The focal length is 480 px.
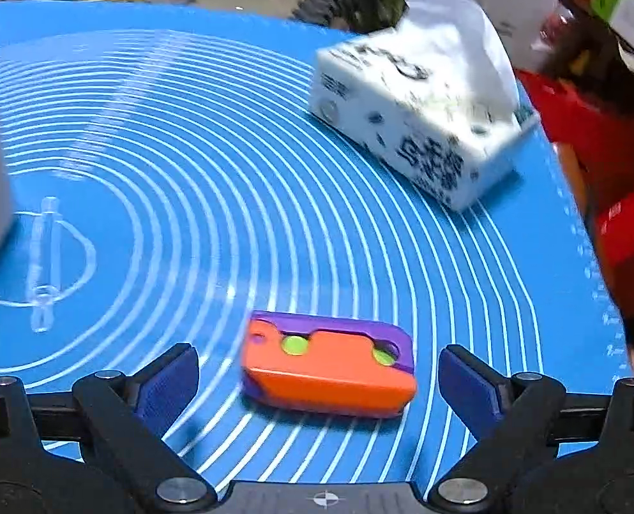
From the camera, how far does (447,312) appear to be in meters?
0.234

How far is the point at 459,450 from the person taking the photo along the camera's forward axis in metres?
0.185

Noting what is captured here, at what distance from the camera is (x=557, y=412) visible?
0.081m

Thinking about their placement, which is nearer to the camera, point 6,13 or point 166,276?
point 166,276

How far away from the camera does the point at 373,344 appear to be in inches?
7.63

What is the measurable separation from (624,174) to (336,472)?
90.3 cm

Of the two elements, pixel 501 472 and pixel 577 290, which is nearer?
pixel 501 472

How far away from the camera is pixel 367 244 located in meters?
0.256

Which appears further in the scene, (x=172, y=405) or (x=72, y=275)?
(x=72, y=275)

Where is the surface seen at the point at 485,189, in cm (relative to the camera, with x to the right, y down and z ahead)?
(11.3, -4.5, 30.5)

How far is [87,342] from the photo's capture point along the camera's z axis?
192 millimetres

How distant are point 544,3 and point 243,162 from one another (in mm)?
1194

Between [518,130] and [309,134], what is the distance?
137 millimetres

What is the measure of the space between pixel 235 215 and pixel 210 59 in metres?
0.186

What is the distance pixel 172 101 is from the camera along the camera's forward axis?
321mm

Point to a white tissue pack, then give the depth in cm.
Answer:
(424,113), 26.2 cm

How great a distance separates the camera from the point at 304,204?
0.270 m

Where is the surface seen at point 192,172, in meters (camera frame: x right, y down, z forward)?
(-0.074, -0.050, 0.274)

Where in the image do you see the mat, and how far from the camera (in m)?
(200, 176), 0.273 m
